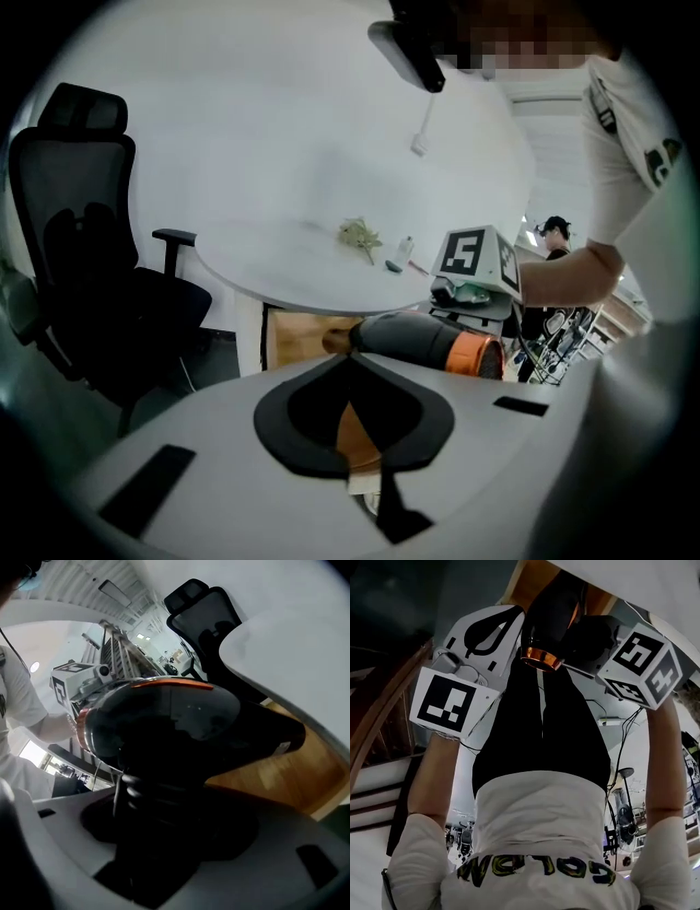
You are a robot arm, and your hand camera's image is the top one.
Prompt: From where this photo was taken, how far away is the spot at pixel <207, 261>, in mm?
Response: About 174 millimetres.

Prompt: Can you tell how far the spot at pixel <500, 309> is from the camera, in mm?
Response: About 127 millimetres.

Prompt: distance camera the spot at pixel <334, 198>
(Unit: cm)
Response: About 67.5 centimetres.

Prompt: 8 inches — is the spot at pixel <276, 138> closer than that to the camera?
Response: No.

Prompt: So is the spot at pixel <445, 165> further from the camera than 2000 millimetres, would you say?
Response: No.

